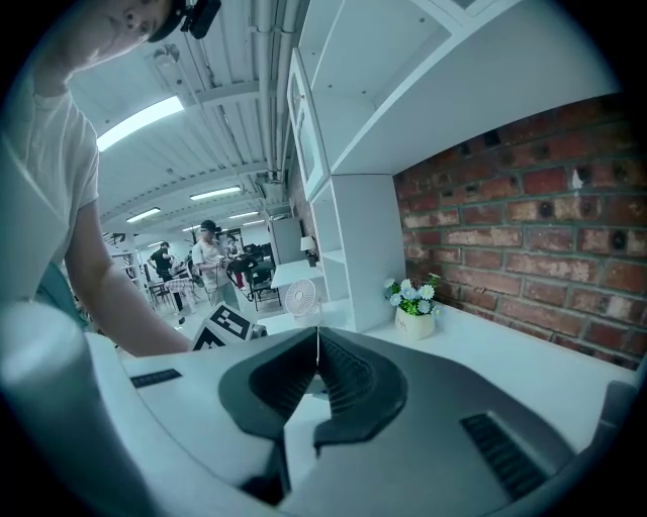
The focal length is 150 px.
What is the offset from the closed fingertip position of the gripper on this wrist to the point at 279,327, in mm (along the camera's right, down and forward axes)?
(-176, 261, 499)

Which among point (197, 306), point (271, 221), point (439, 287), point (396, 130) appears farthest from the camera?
point (197, 306)

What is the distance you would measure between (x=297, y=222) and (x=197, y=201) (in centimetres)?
291.4

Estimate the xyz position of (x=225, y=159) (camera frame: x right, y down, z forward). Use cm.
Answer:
(-178.1, -176.9, 228.6)

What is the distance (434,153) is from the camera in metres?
0.303

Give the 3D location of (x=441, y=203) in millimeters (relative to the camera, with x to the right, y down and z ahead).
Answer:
(364, -156, 386)

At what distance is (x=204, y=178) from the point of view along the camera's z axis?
2.578m

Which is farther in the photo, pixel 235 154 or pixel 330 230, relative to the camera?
pixel 235 154

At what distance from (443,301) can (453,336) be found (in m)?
0.144

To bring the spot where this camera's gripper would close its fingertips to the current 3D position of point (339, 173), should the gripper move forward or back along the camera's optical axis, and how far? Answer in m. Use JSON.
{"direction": "forward", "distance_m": 0.295}

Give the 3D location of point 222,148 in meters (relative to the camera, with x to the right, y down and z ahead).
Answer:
(-1.701, -1.812, 2.040)

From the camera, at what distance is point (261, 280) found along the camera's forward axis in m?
3.003

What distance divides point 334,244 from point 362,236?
276mm

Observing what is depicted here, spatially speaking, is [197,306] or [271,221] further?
[197,306]

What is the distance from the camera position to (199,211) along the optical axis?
10.795 feet

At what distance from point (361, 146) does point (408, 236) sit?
415 mm

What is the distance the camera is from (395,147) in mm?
278

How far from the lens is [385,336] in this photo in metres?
0.427

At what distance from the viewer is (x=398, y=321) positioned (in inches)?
16.91

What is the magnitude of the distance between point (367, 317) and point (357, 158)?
0.466 m

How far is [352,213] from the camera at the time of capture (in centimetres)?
42.8

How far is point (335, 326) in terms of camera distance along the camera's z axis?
0.536 metres

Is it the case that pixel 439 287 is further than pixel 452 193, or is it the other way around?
pixel 439 287

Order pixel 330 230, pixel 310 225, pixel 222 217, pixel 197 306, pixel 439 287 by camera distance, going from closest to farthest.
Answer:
1. pixel 439 287
2. pixel 330 230
3. pixel 310 225
4. pixel 197 306
5. pixel 222 217

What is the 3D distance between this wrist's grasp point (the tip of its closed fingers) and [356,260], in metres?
0.354

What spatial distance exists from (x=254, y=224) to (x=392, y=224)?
375.6 cm

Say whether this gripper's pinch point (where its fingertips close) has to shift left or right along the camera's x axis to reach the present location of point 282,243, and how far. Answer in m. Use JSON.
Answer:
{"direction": "left", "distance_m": 0.689}
